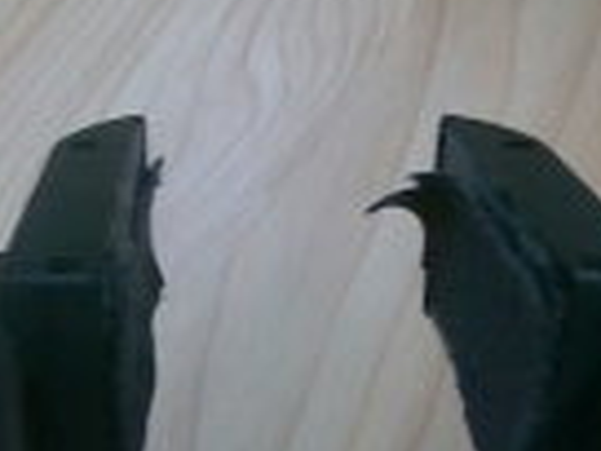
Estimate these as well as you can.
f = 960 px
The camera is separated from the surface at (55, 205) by 0.092m.
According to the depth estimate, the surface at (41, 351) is 0.079m from the camera.
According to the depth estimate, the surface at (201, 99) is 0.203m from the camera.
